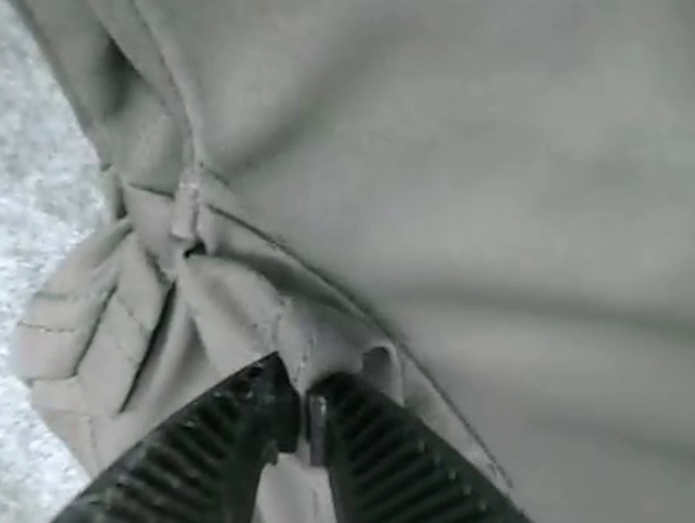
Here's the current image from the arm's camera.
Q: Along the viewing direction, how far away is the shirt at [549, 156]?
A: 11.5 centimetres
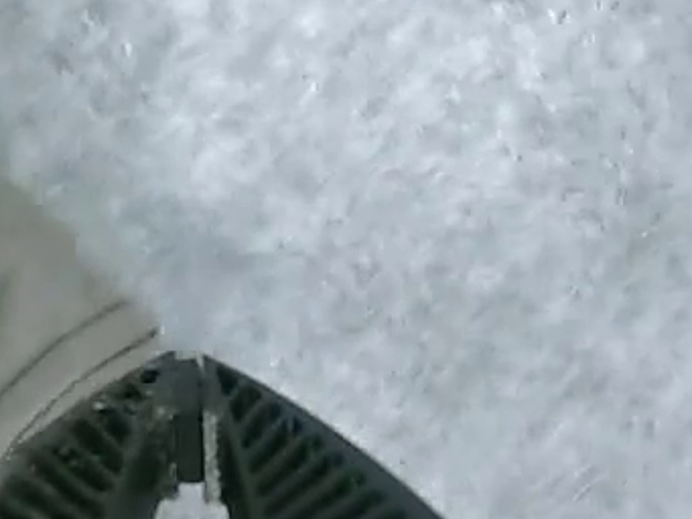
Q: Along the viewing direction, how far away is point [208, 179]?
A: 17.8 centimetres
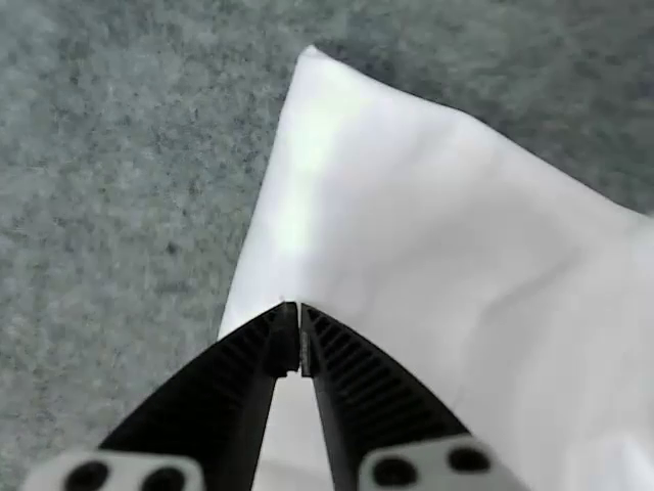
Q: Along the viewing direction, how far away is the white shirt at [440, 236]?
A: 14.7 centimetres
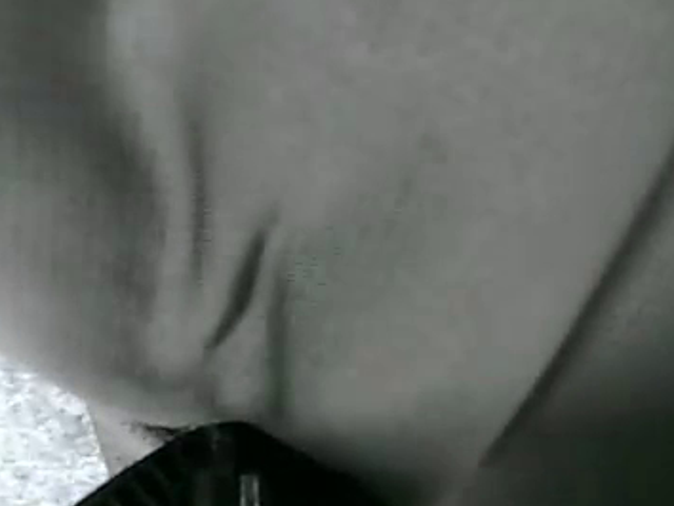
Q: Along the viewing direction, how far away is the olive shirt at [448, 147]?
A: 10.3 centimetres
